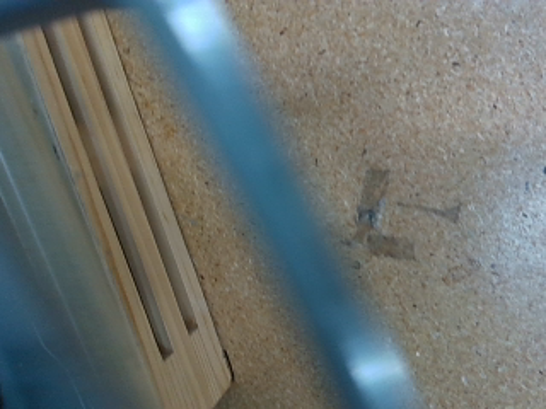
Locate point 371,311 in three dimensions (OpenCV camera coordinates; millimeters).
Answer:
(46, 56, 271)

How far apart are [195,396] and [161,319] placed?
0.048 metres

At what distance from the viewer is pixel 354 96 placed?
0.243 m

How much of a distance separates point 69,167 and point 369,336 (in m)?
0.170

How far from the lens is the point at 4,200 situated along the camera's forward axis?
21.6cm

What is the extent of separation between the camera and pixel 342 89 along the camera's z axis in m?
0.244

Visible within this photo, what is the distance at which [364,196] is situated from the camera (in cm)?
25.5

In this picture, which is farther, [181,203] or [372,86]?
[181,203]

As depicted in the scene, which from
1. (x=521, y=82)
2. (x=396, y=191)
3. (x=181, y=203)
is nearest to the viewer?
(x=521, y=82)

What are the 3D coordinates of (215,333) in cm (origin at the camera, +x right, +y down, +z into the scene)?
(-3.9, 7.7, 30.8)

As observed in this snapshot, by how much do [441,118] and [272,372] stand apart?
172mm

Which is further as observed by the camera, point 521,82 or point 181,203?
point 181,203

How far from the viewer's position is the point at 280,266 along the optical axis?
28.3cm

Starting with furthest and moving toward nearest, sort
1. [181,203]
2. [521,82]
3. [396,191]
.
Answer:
[181,203], [396,191], [521,82]

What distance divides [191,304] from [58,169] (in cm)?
10.7

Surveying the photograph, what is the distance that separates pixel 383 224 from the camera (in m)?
0.255

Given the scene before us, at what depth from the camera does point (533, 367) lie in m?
0.249

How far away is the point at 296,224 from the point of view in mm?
272

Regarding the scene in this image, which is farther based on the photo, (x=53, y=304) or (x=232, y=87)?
(x=232, y=87)

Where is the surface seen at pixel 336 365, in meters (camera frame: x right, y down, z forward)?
(0.030, 0.089, 0.288)

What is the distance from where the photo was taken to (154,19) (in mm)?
268

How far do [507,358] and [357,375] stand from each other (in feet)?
0.253

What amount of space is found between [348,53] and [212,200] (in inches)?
4.21
